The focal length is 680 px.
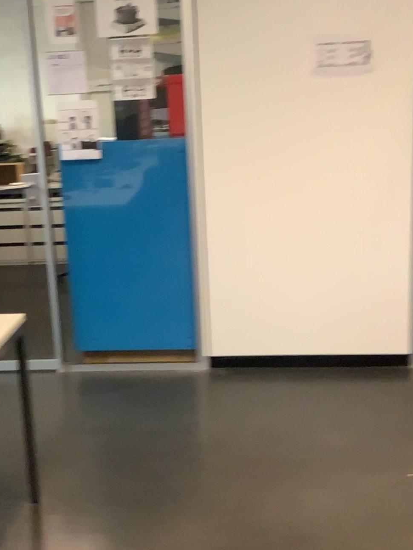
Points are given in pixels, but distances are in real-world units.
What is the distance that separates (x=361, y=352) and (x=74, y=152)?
1.85 metres

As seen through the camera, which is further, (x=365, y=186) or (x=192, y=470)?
(x=365, y=186)

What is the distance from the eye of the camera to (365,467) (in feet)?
8.94

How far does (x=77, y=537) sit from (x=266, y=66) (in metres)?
2.26

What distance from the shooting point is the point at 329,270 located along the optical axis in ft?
11.7

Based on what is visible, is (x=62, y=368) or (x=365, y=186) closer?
(x=365, y=186)

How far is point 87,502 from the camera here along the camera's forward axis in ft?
8.32

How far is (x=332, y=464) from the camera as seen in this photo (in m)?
2.75

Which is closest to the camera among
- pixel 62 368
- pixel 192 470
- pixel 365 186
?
pixel 192 470

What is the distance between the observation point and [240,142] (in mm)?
3405

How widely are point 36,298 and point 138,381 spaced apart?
58.9 inches

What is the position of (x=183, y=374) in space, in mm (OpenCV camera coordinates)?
(-125, 532, 3665)

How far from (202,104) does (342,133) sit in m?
0.71

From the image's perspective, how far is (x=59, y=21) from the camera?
128 inches

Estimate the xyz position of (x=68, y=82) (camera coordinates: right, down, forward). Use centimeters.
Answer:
(-69, -97, 336)

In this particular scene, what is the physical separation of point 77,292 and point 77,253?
0.21m

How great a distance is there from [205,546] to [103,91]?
217cm

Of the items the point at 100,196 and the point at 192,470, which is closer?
the point at 192,470

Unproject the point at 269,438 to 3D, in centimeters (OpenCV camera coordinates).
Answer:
(27, 69, 296)

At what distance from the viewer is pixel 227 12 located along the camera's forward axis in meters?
3.23

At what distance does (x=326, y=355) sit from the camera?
12.2ft

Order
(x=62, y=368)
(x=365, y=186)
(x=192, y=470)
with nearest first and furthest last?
(x=192, y=470), (x=365, y=186), (x=62, y=368)

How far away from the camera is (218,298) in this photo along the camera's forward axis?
3.63 meters
